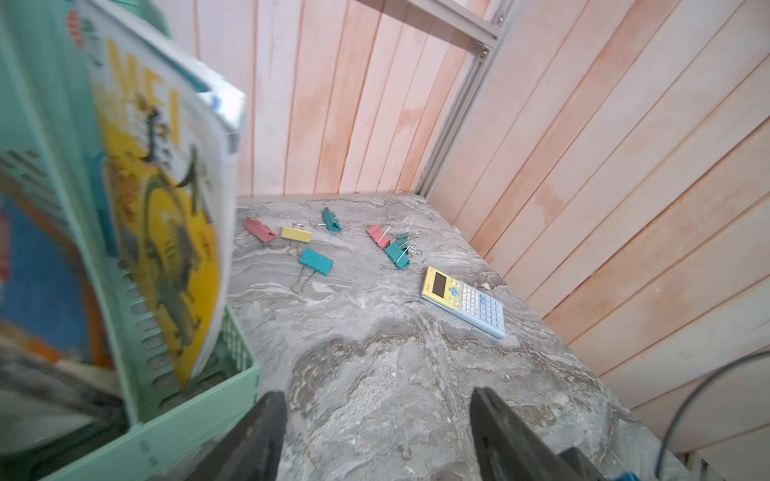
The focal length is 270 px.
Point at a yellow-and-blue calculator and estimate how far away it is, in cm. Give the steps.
Position in the image: (462, 301)
Endpoints: (424, 280), (504, 323)
Size in the image = sqrt((504 - 424)^2 + (323 - 280)^2) = 91 px
Physical size ≈ 15.9 cm
Depth = focal length * physical size / size in the image = 270 * 15.9 / 91 = 47.2 cm
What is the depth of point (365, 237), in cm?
54.2
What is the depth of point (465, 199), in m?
0.716
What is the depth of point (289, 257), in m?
0.437
